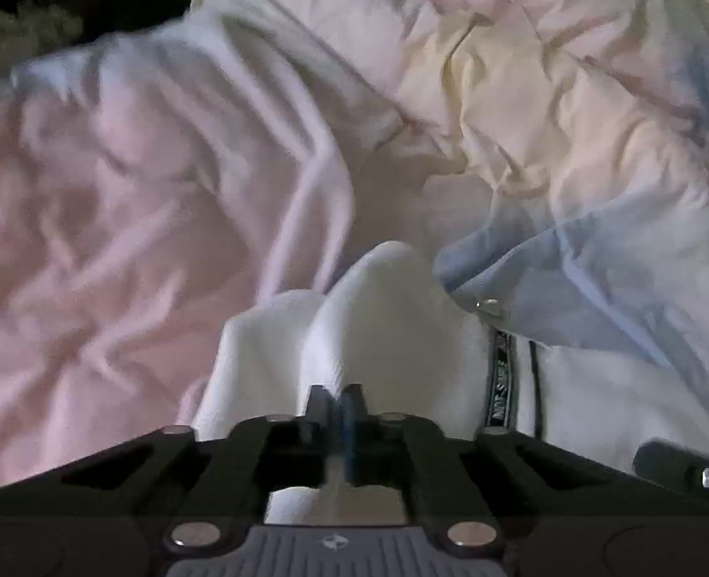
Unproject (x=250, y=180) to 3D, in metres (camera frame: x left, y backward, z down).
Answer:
(0.061, -0.268, -0.064)

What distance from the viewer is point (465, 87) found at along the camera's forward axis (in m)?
0.358

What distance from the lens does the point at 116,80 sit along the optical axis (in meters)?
0.285

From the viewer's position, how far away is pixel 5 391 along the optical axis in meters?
0.162

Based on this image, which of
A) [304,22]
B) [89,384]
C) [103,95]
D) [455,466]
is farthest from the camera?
[304,22]

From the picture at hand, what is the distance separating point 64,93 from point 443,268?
296mm

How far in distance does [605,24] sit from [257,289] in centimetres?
48.2

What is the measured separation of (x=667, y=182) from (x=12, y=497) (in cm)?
40.7

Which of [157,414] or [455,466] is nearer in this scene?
[455,466]

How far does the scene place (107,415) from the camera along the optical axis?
6.62 inches

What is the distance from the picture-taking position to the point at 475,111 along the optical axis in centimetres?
35.8

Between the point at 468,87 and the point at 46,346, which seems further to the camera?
the point at 468,87

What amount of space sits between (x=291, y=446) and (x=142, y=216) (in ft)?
0.602

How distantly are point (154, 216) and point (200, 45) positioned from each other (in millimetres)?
202

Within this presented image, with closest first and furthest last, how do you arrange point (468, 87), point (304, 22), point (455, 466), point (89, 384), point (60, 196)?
1. point (455, 466)
2. point (89, 384)
3. point (60, 196)
4. point (468, 87)
5. point (304, 22)

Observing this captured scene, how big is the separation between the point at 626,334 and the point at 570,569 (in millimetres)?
262

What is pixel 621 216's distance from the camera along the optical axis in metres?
0.324

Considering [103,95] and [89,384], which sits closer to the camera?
[89,384]

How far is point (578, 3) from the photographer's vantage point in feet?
1.363

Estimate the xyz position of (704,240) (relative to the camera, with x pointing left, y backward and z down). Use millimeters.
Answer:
(-275, -290, -36)

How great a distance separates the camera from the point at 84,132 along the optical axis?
0.261 m

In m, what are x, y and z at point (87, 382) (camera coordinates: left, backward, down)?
(0.113, -0.174, 0.040)

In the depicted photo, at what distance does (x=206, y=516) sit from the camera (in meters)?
0.063
